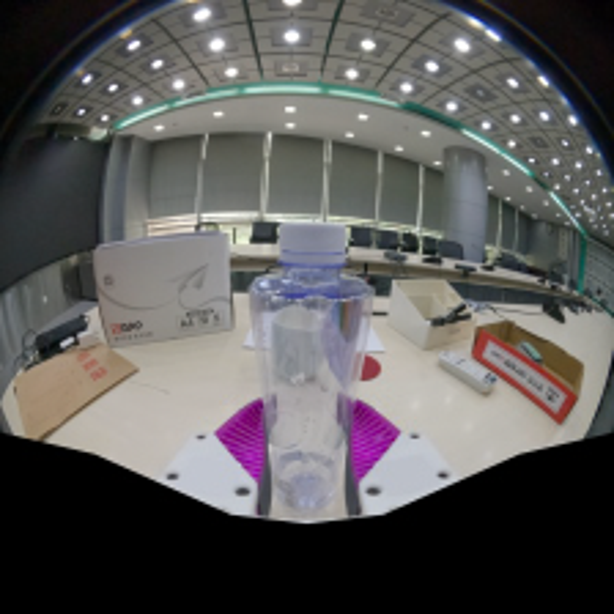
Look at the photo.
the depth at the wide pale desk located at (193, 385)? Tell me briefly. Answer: The range from the camera to the wide pale desk located at (193, 385) is 341 mm.
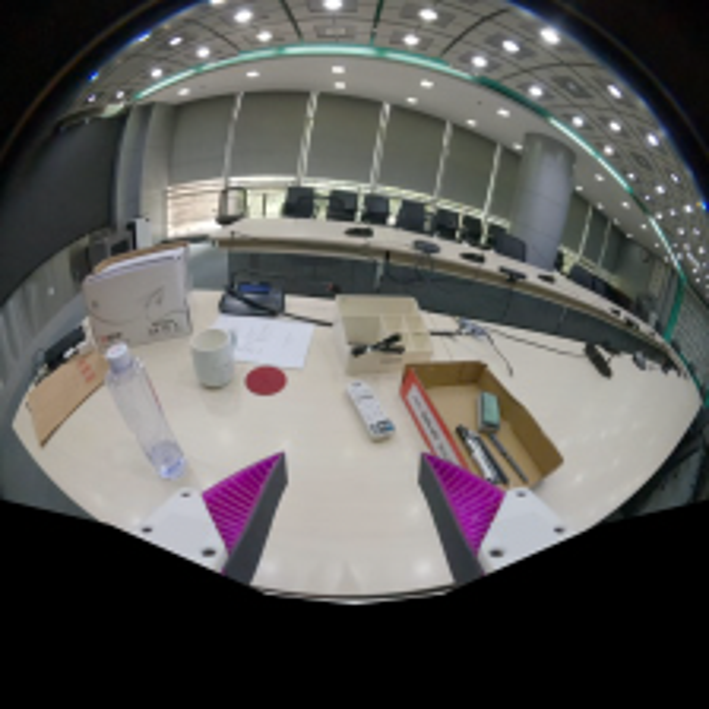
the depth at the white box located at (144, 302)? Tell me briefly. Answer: The range from the camera to the white box located at (144, 302) is 533 mm.
